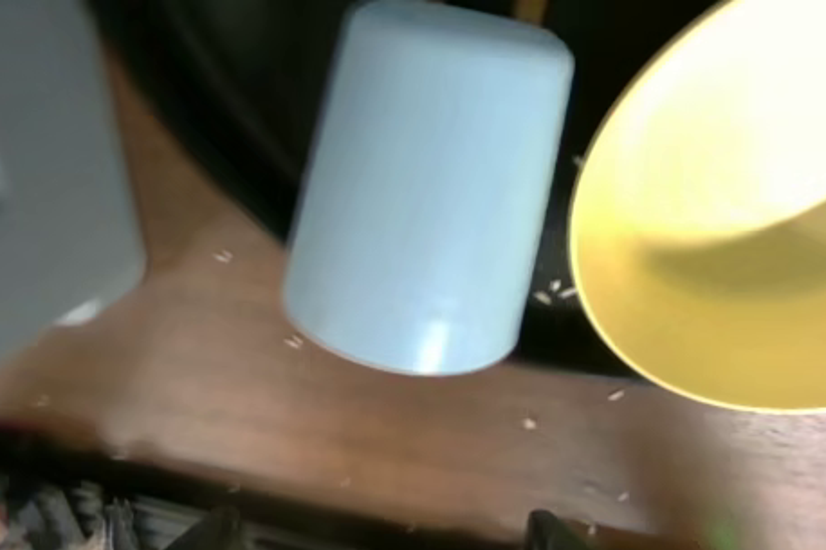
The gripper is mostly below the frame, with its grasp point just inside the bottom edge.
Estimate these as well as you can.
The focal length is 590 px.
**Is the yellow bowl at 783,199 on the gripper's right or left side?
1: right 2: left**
1

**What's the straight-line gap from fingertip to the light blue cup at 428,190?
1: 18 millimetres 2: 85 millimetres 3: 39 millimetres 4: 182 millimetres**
2

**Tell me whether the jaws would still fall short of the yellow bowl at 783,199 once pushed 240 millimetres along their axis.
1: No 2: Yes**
1

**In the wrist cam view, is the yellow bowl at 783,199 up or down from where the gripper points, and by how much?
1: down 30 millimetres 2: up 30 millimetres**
2

